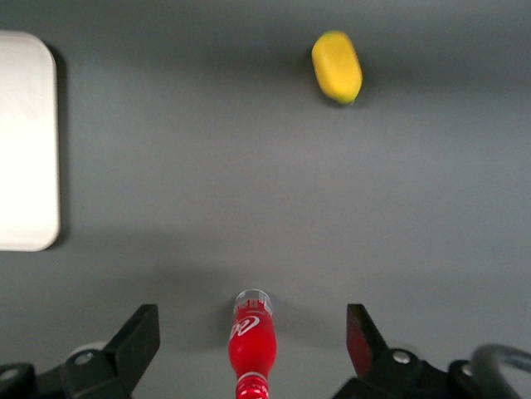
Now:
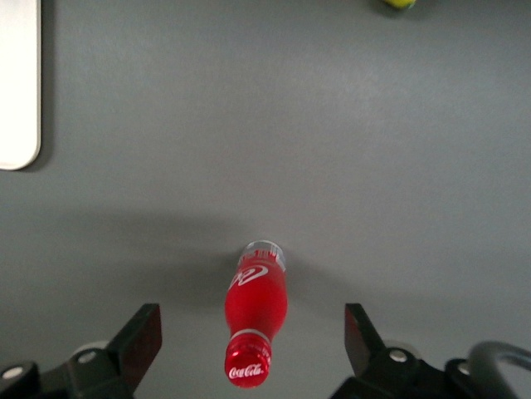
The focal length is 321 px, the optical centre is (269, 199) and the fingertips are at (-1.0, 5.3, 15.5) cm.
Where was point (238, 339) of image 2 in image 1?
[243, 381]
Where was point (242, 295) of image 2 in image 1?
[242, 344]
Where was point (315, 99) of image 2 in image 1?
[285, 173]
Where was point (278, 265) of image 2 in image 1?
[266, 312]
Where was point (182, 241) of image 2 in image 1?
[184, 295]
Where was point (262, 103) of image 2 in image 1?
[243, 179]
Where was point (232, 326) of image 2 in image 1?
[237, 370]
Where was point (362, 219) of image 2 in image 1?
[330, 264]
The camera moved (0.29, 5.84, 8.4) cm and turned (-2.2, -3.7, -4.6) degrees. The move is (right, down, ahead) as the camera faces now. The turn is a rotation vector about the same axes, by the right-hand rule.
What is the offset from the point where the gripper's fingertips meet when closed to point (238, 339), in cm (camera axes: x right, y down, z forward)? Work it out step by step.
Match in image 1: (243, 381)
Lens distortion: small
Corrected for the turn = (243, 381) rotated by (2.2, 3.7, 4.6) degrees = (250, 363)
Disparity in y = 363 - 339 = 24 px
Pixels from centre = 363 - 199 = 164 px
Depth = (focal length · move down - pixels from centre · move ahead) / disparity = (321 · 5.84 - 164 · 8.4) / 24 = (1874.64 - 1377.6) / 24 = 497.04 / 24 = 20.7 cm
Right of the camera = (x - centre x) · depth / focal length = (238 - 269) · 20.7 / 321 = -2.0 cm
Down from the camera = (y - centre y) · depth / focal length = (339 - 199) · 20.7 / 321 = 9.0 cm
From the fingertips = (right, down, depth) - fingertips = (-2.0, 9.0, 20.7) - (-1.0, 5.3, 15.5) = (-1.0, 3.7, 5.2) cm
Between the fingers? no
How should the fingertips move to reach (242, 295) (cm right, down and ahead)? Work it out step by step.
Match in image 1: (242, 344)
Lens distortion: small
Corrected for the turn = (242, 344) rotated by (2.2, 3.7, 4.6) degrees = (252, 327)
Disparity in y = 327 - 295 = 32 px
Pixels from centre = 327 - 199 = 128 px
Depth = (focal length · move down - pixels from centre · move ahead) / disparity = (321 · 5.84 - 128 · 8.4) / 32 = (1874.64 - 1075.2) / 32 = 799.44 / 32 = 25.0 cm
Right of the camera = (x - centre x) · depth / focal length = (242 - 269) · 25.0 / 321 = -2.1 cm
Down from the camera = (y - centre y) · depth / focal length = (295 - 199) · 25.0 / 321 = 7.5 cm
From the fingertips = (right, down, depth) - fingertips = (-2.1, 7.5, 25.0) - (-1.0, 5.3, 15.5) = (-1.1, 2.2, 9.5) cm
Between the fingers? no
